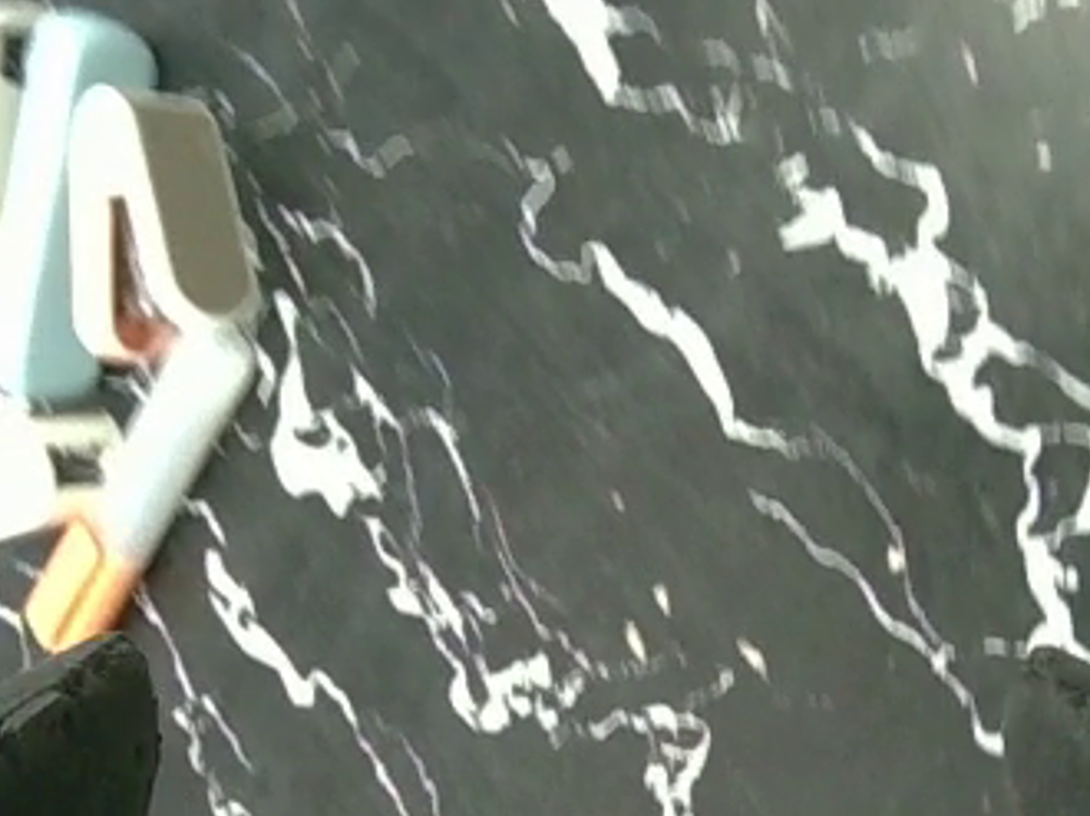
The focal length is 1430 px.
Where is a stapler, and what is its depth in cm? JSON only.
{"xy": [153, 186], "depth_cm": 34.8}
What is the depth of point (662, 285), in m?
0.289
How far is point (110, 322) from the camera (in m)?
0.368
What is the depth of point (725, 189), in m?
0.278
